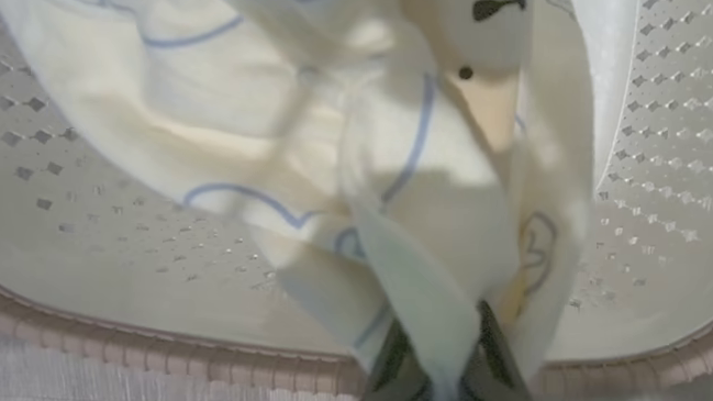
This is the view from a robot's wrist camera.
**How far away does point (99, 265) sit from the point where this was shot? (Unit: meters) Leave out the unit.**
0.216

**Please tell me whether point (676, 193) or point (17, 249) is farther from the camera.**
point (17, 249)

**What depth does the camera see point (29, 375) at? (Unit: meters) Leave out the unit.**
0.368

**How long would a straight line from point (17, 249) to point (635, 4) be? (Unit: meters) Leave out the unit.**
0.252

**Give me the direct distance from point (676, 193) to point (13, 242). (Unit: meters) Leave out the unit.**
0.238

